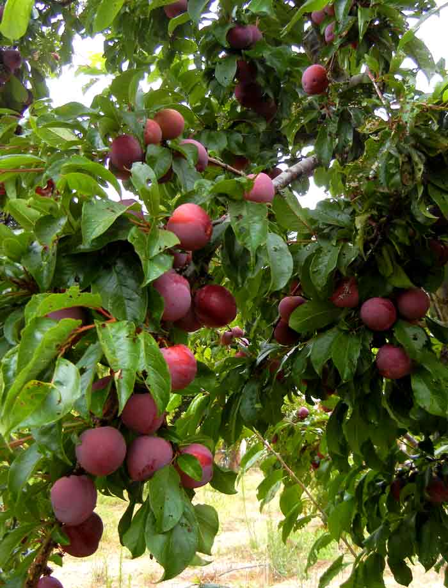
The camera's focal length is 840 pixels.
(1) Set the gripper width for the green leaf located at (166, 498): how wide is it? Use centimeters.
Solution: Just about 3 cm.
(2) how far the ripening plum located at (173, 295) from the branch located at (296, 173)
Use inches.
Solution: Roughly 19 in.
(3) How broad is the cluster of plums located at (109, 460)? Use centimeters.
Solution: 14 cm, roughly.
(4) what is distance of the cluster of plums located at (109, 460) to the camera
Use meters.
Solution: 0.79 m.
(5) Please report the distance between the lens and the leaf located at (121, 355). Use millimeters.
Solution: It's roughly 702 mm from the lens.
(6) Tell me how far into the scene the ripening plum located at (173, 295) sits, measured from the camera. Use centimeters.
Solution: Approximately 83 cm.
